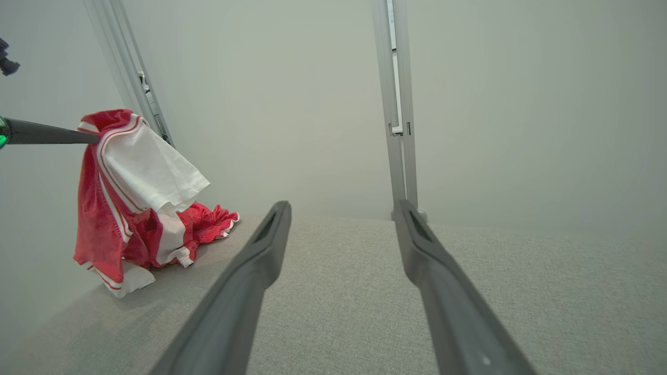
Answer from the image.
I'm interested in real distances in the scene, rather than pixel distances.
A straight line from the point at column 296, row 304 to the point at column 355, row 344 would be 9.5 cm long.
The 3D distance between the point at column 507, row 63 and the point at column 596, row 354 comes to 56.1 cm.
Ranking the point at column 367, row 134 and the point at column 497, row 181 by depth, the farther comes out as the point at column 367, row 134.
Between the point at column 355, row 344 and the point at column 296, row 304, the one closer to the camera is the point at column 355, row 344.
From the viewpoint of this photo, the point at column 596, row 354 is 21.1 cm away.
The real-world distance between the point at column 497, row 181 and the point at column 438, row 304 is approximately 70.3 cm.
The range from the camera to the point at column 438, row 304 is 7.1 cm.
